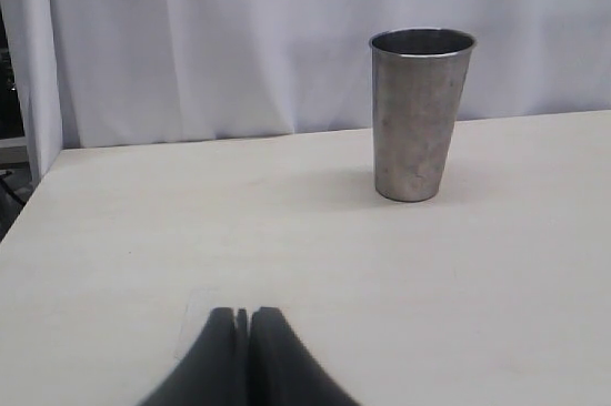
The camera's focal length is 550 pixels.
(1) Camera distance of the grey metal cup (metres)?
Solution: 0.444 m.
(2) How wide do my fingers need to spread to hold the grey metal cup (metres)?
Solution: 0.070 m.
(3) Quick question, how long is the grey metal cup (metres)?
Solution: 0.158 m.
